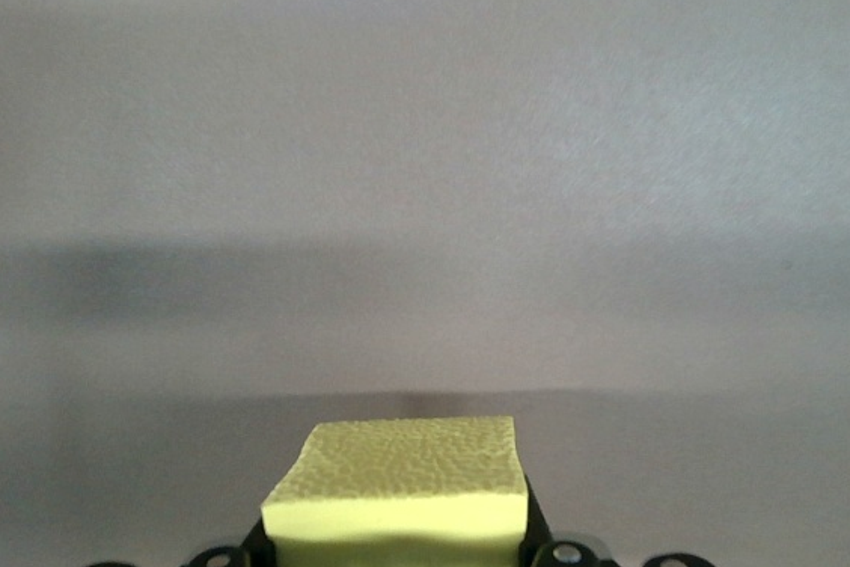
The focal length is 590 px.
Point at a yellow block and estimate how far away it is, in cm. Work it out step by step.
Location: (394, 522)
Endpoints: (267, 530), (525, 530)
Size in the image = 525 - 267 = 258 px
Actual size ≈ 5.6 cm
Depth = focal length × actual size / size in the image = 590 × 5.6 / 258 = 12.8 cm
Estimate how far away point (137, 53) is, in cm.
20.7
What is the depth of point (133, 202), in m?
0.213
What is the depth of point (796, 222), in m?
0.213
